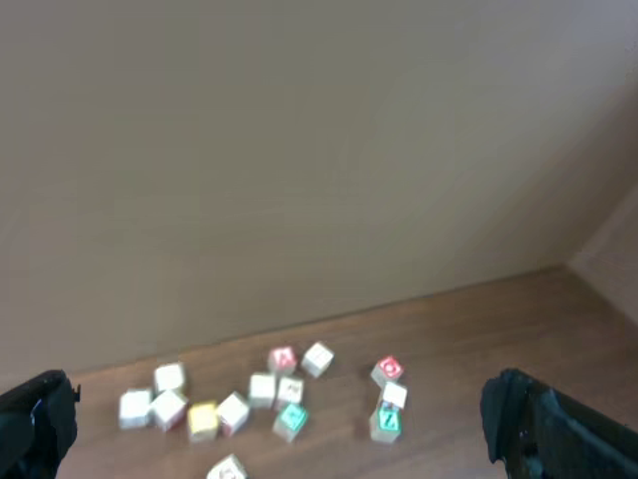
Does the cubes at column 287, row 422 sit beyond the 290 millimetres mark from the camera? yes
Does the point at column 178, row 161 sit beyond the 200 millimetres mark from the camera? yes
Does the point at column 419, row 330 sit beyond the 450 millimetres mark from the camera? yes
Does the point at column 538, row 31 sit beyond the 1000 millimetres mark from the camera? no
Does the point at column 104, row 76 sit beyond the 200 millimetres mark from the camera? yes
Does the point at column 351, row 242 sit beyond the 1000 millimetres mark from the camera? no
